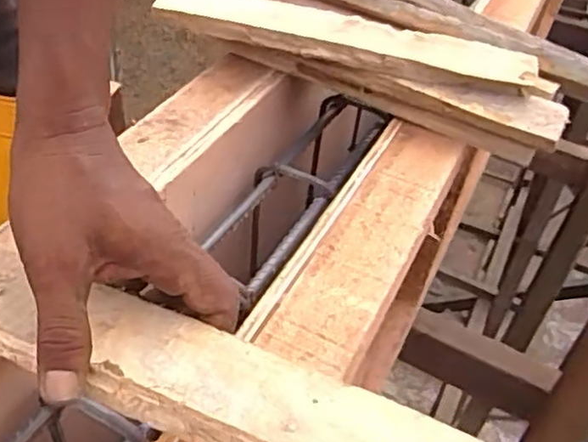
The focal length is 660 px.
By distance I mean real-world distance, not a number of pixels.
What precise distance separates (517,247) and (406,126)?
181.2 cm

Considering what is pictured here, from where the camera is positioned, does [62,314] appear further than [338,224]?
No

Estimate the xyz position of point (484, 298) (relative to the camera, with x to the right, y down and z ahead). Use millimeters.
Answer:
(643, 263, 2361)

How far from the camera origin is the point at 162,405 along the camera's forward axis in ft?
0.937

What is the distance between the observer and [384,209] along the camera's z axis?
49.7 centimetres

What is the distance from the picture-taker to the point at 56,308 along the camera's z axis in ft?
0.918

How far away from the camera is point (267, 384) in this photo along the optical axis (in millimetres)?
300

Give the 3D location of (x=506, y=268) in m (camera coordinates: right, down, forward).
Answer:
(0.700, 0.153, 2.290)

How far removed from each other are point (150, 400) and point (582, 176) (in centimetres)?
117.3

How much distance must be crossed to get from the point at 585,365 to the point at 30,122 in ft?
2.385

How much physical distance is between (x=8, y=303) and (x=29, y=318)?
0.015 metres

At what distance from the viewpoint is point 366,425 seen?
290 mm

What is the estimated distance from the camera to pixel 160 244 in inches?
11.99

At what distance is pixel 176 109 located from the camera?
555 mm

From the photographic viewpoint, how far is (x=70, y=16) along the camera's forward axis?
285mm

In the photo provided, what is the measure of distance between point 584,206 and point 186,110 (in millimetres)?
962

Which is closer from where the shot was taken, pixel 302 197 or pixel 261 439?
pixel 261 439

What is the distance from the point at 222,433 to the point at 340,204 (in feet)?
0.819

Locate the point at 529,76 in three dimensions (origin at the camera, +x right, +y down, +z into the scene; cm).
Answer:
(19.3, -12.0, 56.4)

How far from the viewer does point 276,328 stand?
0.403 m

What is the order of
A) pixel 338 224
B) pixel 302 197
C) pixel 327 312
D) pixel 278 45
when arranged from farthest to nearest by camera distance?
pixel 302 197, pixel 278 45, pixel 338 224, pixel 327 312

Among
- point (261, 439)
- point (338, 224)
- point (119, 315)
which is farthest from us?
point (338, 224)

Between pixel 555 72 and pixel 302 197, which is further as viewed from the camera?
pixel 302 197
